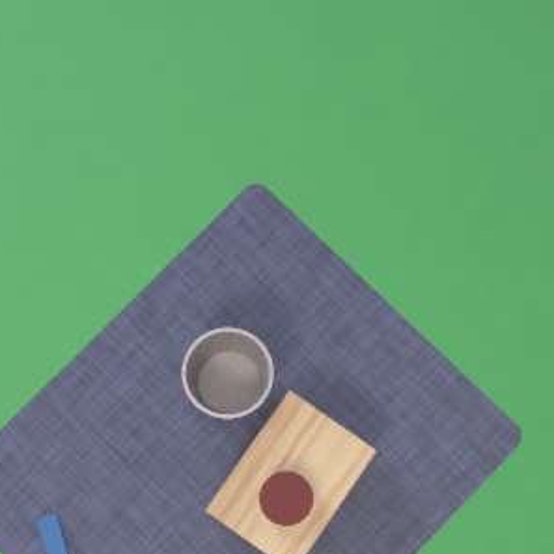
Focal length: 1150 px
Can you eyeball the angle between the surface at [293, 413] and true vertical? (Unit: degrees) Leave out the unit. 90
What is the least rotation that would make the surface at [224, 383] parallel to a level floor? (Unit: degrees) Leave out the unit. 0
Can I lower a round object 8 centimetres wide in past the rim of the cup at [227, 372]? no
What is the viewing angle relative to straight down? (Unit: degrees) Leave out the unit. 13
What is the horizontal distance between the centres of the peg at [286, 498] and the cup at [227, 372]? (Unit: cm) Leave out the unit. 8
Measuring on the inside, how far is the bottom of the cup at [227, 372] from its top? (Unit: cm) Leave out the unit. 4
